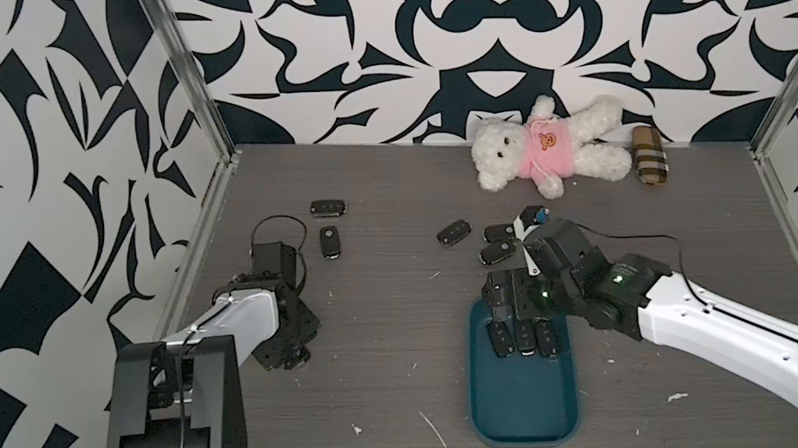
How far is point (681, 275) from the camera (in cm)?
58.0
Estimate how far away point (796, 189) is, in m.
1.16
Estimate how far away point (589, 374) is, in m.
0.91
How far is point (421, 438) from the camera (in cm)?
85.4
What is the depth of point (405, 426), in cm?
85.9
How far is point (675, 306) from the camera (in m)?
0.55
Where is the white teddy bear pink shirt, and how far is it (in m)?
(546, 148), 1.117 m
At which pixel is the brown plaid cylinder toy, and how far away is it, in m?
(651, 161), 1.156 m
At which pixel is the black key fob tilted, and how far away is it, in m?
(452, 233), 1.063 m
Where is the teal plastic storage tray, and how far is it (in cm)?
(530, 402), 87.5 cm
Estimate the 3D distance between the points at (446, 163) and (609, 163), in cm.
34.7
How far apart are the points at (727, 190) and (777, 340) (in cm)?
74.4
